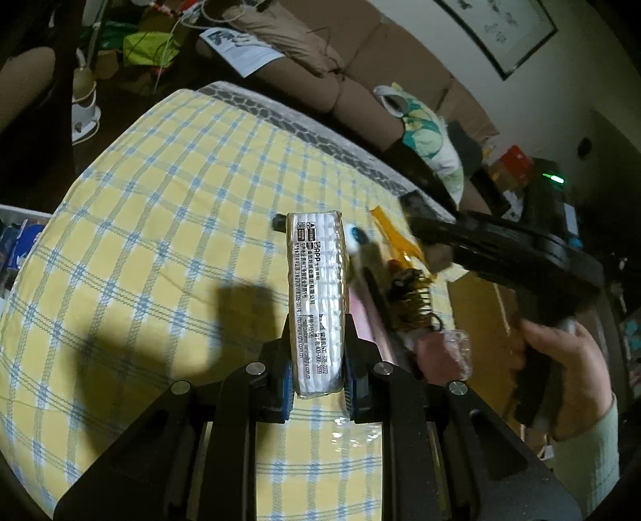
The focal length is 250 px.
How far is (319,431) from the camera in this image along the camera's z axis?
0.518 feet

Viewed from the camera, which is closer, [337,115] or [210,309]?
[210,309]

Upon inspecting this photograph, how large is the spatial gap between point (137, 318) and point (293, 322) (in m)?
0.117

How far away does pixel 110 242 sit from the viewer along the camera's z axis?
138mm

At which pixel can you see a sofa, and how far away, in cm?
(361, 72), 109.6 cm

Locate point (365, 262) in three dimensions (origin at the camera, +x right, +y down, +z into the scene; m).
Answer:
(0.053, 0.004, 0.278)

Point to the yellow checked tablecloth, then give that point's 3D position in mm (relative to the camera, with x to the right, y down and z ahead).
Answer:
[160, 249], at (-121, -7, 162)

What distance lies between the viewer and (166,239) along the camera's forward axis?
0.553 feet

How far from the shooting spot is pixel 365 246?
11.79 inches

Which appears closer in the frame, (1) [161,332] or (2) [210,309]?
(1) [161,332]

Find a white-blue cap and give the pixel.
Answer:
(357,237)

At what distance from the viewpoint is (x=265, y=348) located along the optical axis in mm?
94

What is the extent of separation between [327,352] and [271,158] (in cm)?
27.3

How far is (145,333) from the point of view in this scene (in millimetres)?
129

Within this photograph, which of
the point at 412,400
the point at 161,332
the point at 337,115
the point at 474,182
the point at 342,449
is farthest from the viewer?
the point at 474,182

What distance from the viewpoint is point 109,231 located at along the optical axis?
14.0cm

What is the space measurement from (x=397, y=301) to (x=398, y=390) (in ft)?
0.664

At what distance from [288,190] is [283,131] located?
0.459ft

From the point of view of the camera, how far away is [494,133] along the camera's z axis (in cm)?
129.8

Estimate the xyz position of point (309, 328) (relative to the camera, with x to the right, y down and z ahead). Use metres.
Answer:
(-0.004, 0.027, 0.096)
